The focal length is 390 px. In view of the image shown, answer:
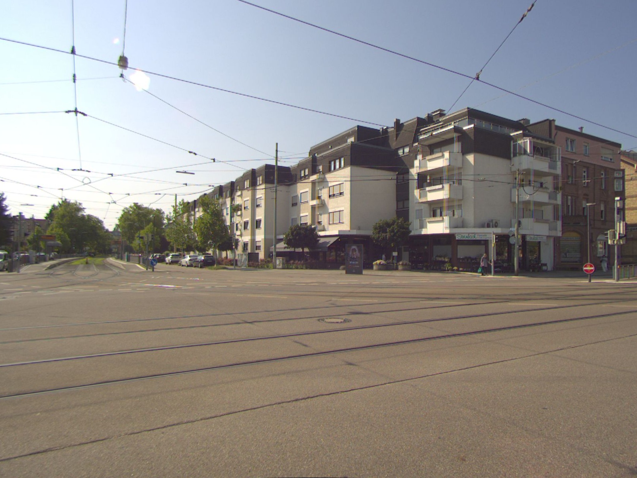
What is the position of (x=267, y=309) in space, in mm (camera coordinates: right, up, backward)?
(-1309, -1739, -10041)

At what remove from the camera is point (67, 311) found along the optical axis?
8.91 m

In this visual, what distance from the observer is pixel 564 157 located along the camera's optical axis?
137 ft

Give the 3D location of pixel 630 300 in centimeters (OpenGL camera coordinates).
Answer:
(1026, -197, -1304)

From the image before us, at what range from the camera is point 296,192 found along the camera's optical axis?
4848 cm

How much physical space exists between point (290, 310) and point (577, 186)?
45028 millimetres

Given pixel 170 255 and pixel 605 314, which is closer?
pixel 605 314

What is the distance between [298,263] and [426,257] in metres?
12.5

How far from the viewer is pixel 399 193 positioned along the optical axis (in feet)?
138

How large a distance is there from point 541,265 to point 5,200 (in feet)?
311

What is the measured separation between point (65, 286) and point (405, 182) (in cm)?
3354

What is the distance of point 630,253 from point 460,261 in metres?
31.5

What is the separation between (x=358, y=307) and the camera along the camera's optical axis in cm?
1059

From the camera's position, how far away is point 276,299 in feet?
39.4

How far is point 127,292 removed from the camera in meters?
12.9

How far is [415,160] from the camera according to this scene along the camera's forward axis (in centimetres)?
3763

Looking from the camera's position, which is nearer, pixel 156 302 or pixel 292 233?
pixel 156 302

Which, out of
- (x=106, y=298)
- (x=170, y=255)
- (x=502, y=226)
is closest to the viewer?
(x=106, y=298)

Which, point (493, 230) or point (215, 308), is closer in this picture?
point (215, 308)

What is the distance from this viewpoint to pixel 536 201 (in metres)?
38.5

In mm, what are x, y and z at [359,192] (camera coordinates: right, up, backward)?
(4230, 4555, -40498)

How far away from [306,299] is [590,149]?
46.4 metres

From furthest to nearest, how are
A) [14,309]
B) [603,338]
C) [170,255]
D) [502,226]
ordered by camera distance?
[170,255] > [502,226] > [14,309] > [603,338]
